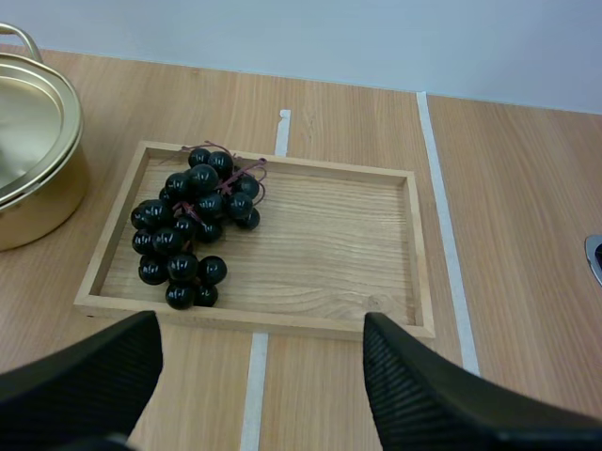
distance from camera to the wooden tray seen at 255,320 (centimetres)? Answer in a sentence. It's roughly 26.2 centimetres from the lens.
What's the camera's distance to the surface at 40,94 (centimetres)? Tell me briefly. Looks like 29.3 centimetres.
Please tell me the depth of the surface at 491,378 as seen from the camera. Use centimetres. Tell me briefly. 27.5 centimetres.
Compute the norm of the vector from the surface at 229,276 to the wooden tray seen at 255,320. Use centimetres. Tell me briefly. Approximately 4.8 centimetres.
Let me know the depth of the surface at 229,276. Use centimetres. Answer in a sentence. The depth is 29.1 centimetres.
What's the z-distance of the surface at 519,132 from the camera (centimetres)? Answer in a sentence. I'd say 42.7 centimetres.
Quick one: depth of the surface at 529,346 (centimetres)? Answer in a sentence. The camera is 29.3 centimetres from the surface at 529,346.
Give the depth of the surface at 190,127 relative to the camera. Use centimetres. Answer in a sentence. It's about 38.1 centimetres away.
